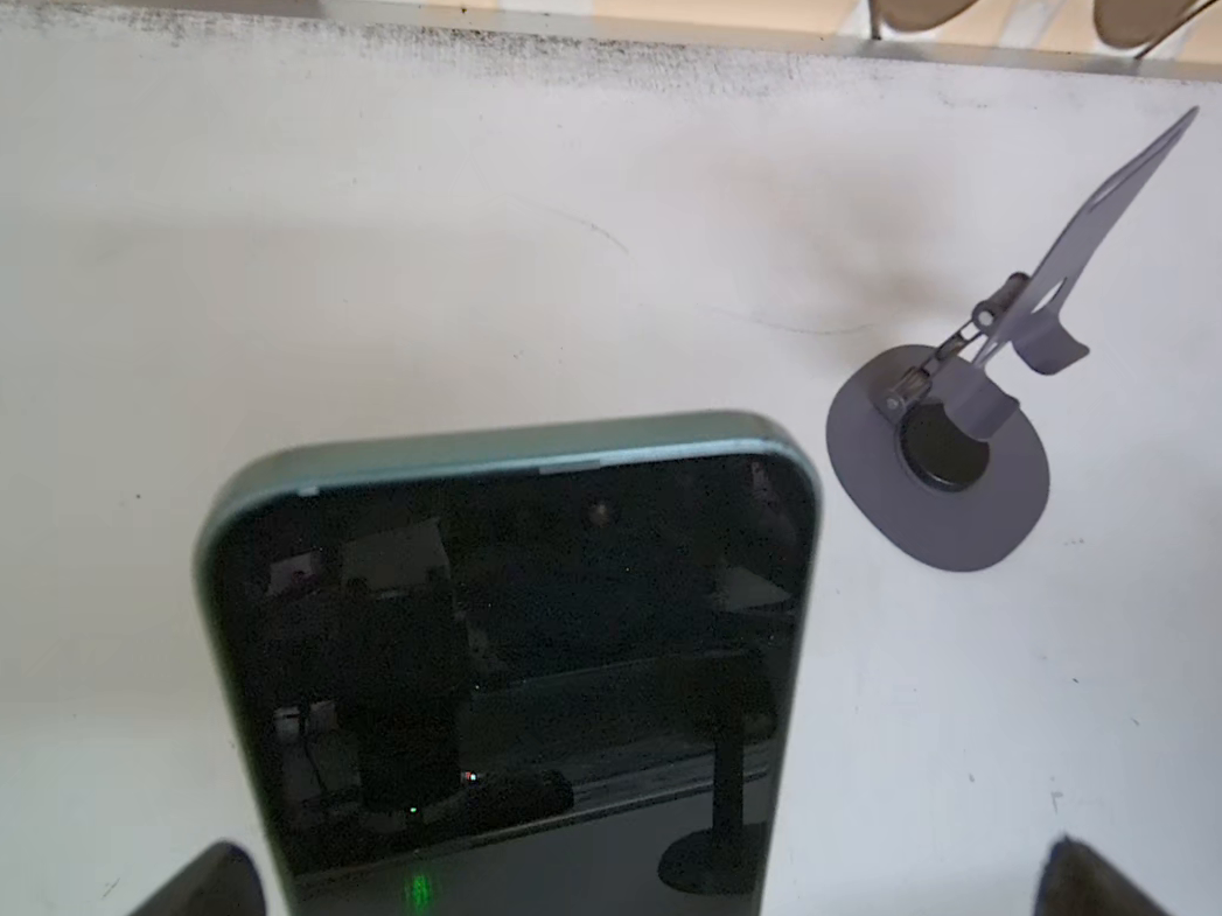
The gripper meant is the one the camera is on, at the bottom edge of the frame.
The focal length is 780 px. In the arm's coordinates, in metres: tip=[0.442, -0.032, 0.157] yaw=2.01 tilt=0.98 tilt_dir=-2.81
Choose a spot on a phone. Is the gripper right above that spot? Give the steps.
Phone: at (505, 713)
Going straight down, the gripper lands at: (618, 896)
Gap right in the image ≈ -0.018 m
Gap up in the image ≈ 0.018 m
Image right, in the arm's axes = (cos(yaw), sin(yaw)) = (cos(2.01), sin(2.01)) = (-0.425, 0.905)
Image up, in the arm's axes = (-sin(yaw), cos(yaw)) = (-0.905, -0.425)
Move = gap right * image right + gap up * image up = -0.018 * (-0.425, 0.905) + 0.018 * (-0.905, -0.425) = (-0.009, -0.024) m
New position = tip + move = (0.442, -0.032) + (-0.009, -0.024) = (0.433, -0.056) m
Distance to move = sqrt((-0.009)^2 + (-0.024)^2) = 0.026 m
Lined up (within 0.02 m)? 0.026 >= 0.02, so no
